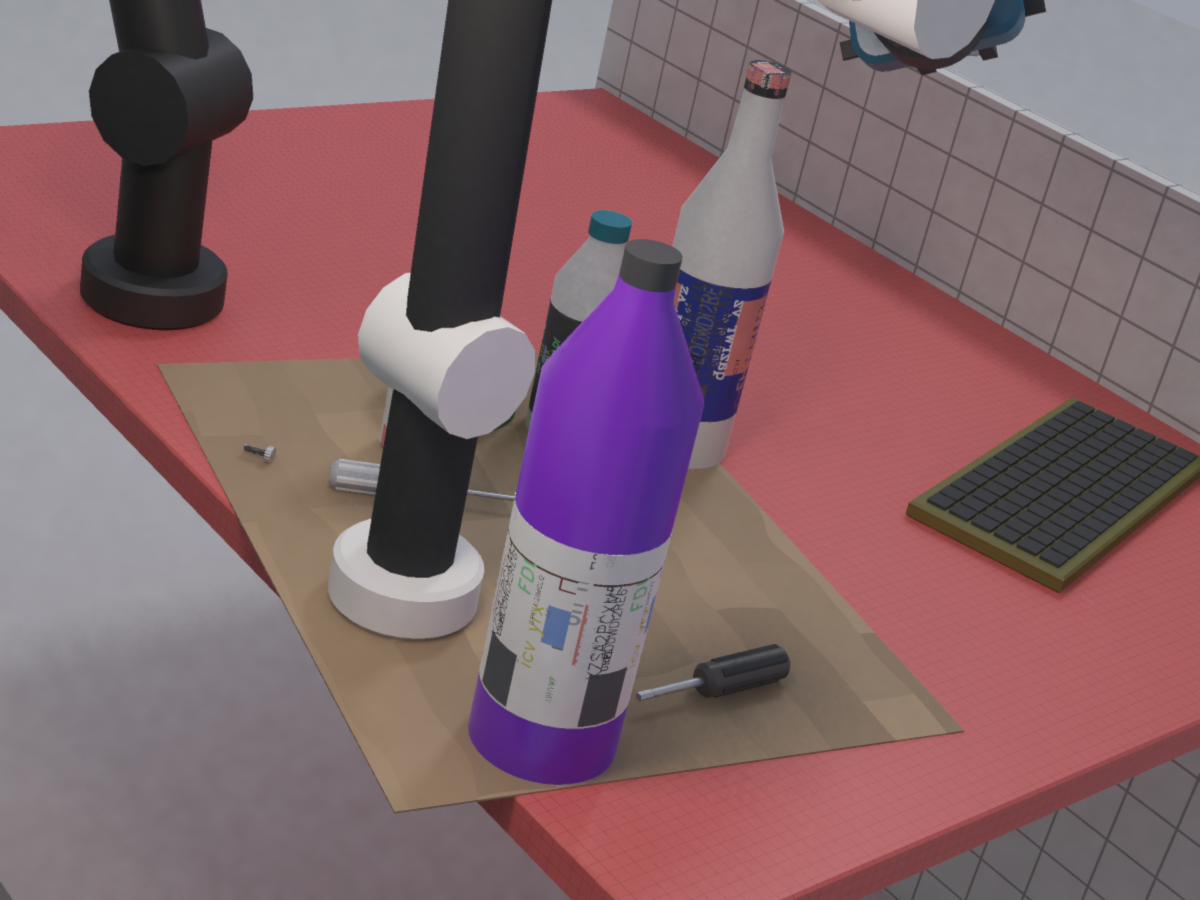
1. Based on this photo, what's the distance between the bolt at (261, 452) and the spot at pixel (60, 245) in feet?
1.2 ft
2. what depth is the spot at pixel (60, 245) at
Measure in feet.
5.2 ft
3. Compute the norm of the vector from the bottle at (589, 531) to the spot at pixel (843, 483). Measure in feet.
1.7 ft
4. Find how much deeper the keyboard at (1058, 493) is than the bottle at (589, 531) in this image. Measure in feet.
1.6 ft
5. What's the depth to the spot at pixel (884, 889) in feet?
6.9 ft
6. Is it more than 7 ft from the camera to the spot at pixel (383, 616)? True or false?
false
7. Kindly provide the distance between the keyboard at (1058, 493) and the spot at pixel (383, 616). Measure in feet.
1.9 ft
